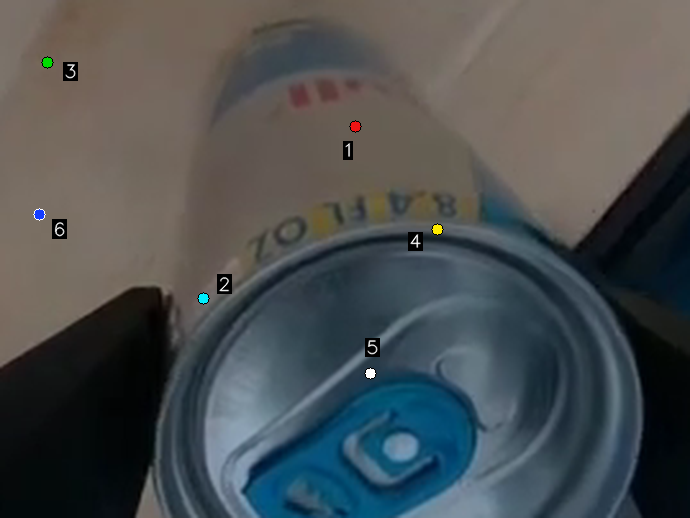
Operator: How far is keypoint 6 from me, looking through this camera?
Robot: Seen from the camera, keypoint 6 lies at a depth of 0.211 metres.
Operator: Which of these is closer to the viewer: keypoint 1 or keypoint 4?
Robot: Checking keypoint 1 against keypoint 4, the one with less depth is keypoint 4.
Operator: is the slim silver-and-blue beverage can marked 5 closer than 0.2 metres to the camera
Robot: Yes
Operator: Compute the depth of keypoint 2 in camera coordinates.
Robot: The picture puts keypoint 2 at a depth of 0.087 metres.
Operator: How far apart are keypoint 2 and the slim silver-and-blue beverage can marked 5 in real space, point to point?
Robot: A straight line from keypoint 2 to the slim silver-and-blue beverage can marked 5 would be 0.019 metres long.
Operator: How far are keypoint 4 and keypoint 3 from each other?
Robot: Taking depth into account, keypoint 4 and keypoint 3 are 0.147 metres apart.
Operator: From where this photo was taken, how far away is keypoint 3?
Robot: As far as I can tell, keypoint 3 is 0.196 metres from the camera.
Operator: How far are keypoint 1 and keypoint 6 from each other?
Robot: A string stretched from keypoint 1 to keypoint 6 would measure 0.132 metres.
